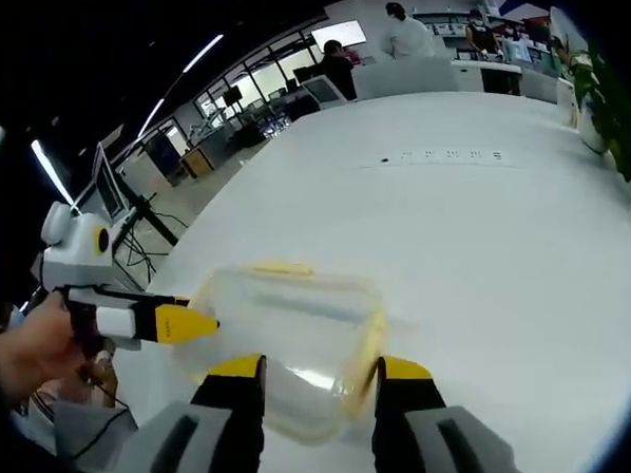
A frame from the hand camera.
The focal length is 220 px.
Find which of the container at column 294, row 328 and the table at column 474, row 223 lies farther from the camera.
table

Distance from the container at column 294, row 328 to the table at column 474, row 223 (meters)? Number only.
0.222

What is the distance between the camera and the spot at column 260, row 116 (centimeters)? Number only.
466.7

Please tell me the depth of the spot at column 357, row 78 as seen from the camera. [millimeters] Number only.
787

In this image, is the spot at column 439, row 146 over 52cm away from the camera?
no

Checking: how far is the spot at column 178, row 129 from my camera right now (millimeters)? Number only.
4946

